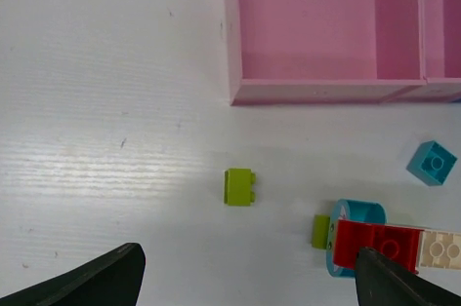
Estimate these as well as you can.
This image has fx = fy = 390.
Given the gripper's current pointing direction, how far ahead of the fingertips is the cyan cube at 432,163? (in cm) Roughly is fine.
~19 cm
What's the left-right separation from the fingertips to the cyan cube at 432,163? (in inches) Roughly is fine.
7 in to the right
